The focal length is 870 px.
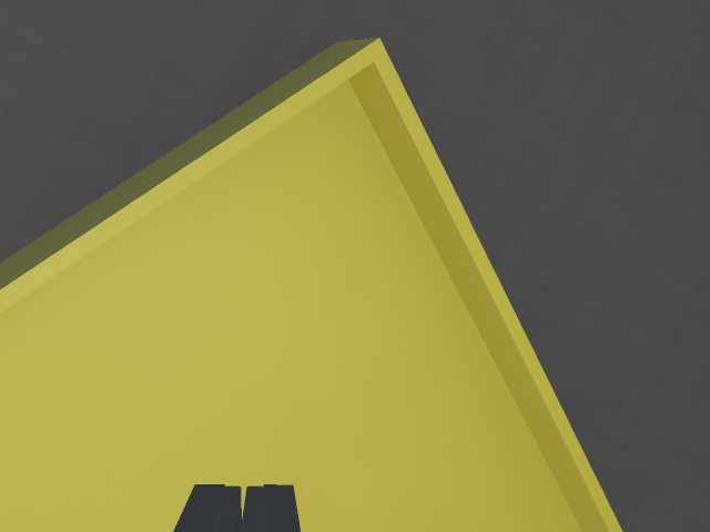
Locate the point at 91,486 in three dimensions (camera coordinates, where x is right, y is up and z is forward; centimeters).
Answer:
(-4.6, -3.9, 15.2)

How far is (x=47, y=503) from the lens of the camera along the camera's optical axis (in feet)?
0.488

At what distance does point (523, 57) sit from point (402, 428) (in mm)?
79

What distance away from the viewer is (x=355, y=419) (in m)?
0.173

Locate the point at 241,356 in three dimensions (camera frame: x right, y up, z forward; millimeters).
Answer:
(-21, -17, 160)

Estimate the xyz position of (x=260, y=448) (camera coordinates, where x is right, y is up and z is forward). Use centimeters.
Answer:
(-1.8, -3.5, 16.5)

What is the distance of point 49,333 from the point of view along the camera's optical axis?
143mm

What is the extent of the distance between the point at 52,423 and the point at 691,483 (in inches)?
6.33

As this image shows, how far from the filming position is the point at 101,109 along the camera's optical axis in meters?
0.143

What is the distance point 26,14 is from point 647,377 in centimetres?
15.8

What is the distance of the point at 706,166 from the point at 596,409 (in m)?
0.062

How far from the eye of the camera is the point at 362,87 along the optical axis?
0.155m

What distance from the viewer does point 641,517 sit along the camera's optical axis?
21.9 centimetres

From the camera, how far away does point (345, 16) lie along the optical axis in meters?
0.159

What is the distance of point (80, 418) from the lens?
14.8cm

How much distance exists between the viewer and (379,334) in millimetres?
172

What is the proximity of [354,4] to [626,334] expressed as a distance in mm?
101

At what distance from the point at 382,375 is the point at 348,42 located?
6.5 centimetres
